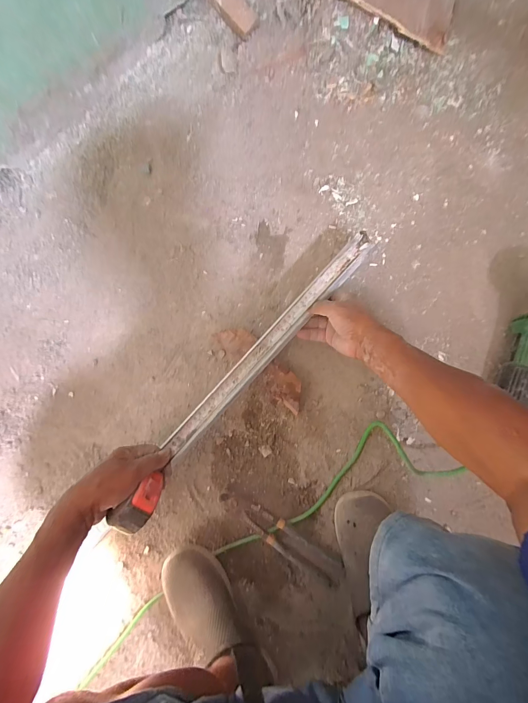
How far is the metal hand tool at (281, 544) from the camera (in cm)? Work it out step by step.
Edge pixels: (223, 493), (342, 581)
True size parallel to the image plane ≈ 24.3 cm
Size in the image = √((342 - 223)² + (581 - 493)²) = 148 px
Focal length ≈ 310 px
Distance from the camera = focal length × true size / size in the image = 310 × 24.3 / 148 = 50.9 cm
